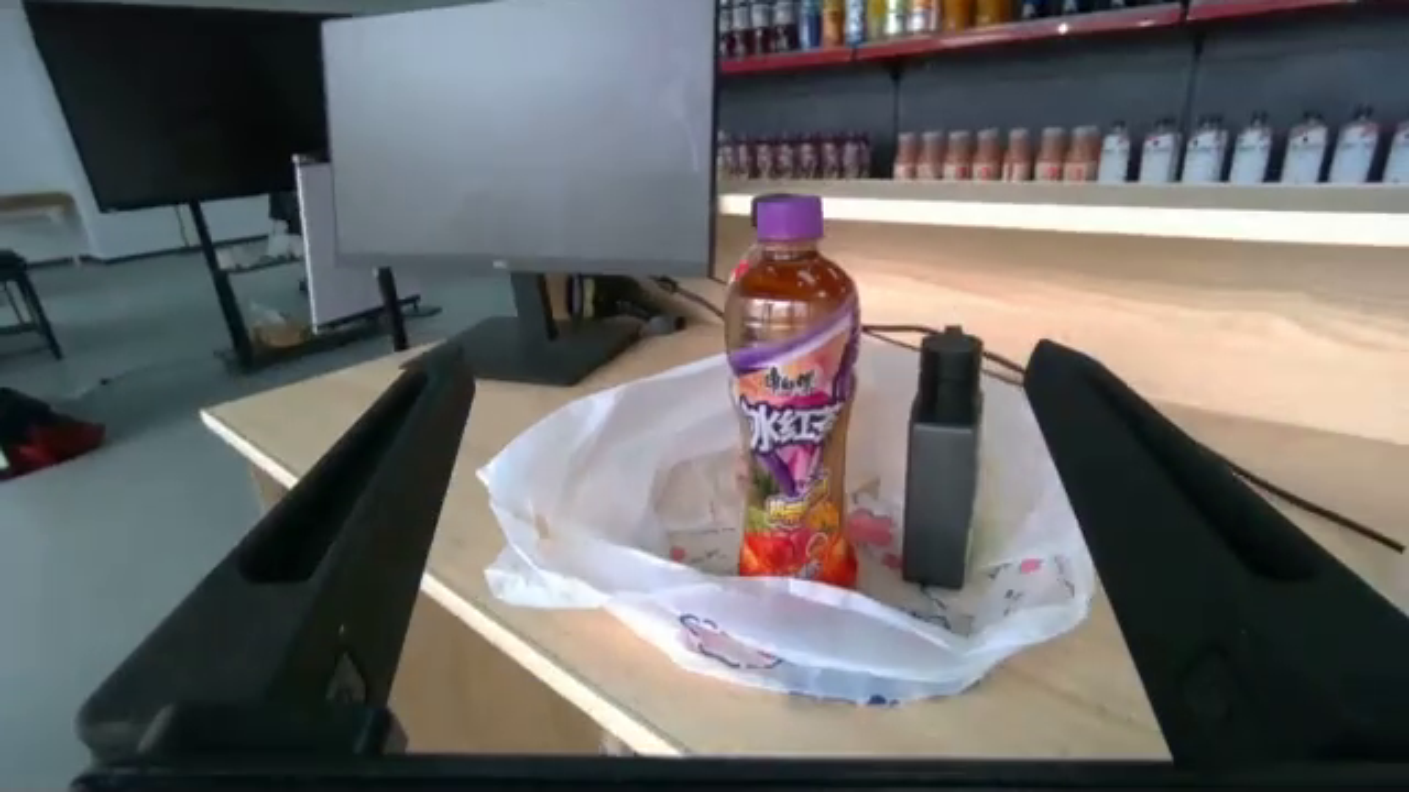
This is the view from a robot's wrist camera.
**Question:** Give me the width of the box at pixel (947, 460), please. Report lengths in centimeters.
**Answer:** 3.6

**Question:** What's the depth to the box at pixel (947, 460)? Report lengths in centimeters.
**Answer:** 38.4

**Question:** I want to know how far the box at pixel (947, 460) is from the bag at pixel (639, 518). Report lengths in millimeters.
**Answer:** 206

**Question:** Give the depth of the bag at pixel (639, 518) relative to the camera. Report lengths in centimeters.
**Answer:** 48.5

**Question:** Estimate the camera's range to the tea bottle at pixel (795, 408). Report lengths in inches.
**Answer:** 13.1

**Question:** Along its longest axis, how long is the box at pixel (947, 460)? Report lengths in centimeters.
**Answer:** 14.8

